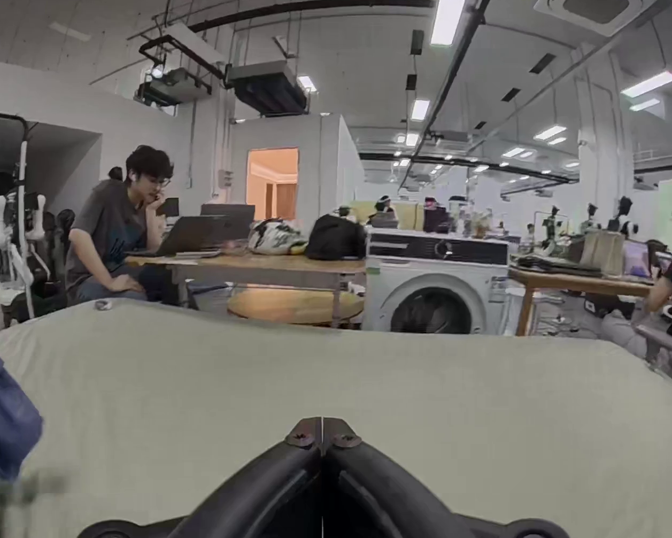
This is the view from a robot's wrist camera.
(1) Range to point [190, 222] (m)? Format: JSON
Solution: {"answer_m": 1.089}
(2) Taking 4 meters as the threshold, is point [377, 99] beyond it from the camera? Format: JSON
Solution: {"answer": true}
(3) Estimate depth: point [291, 465]. Measure in m. Format: JSON
Solution: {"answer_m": 0.076}
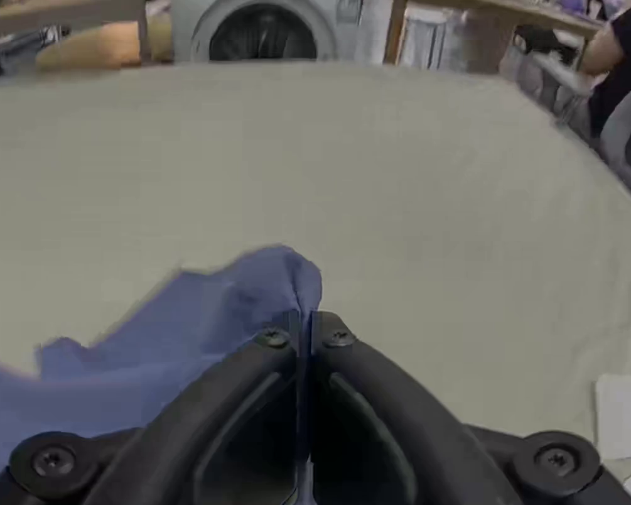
(4) Range to point [301, 14] (m)? Format: JSON
Solution: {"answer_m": 0.883}
(5) Taking 0.3 meters as the threshold, is point [272, 168] beyond it from the camera? Format: JSON
Solution: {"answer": true}
(6) Estimate depth: point [370, 330]. Measure in m. Format: JSON
Solution: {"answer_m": 0.303}
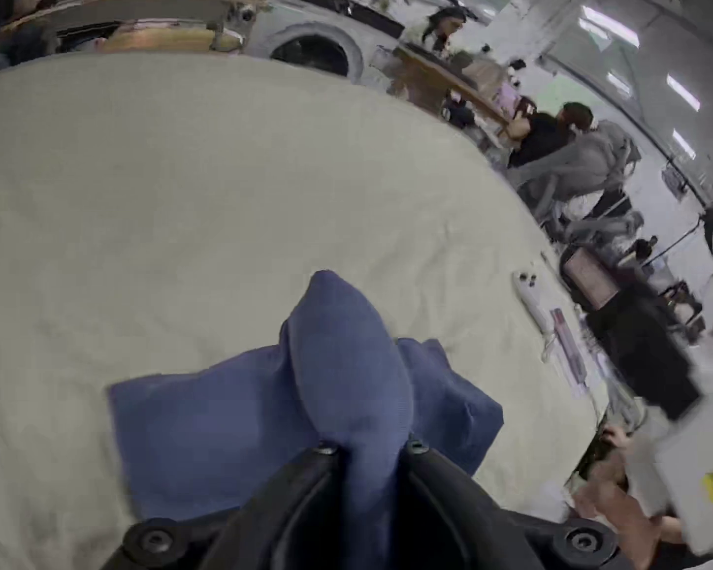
(7) Range to point [298, 270] (m)? Format: JSON
Solution: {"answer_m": 0.262}
(8) Taking 0.6 meters as the threshold, is point [575, 177] beyond it from the camera? Format: JSON
Solution: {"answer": true}
(9) Estimate depth: point [508, 332]. Measure in m. Format: JSON
Solution: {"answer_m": 0.373}
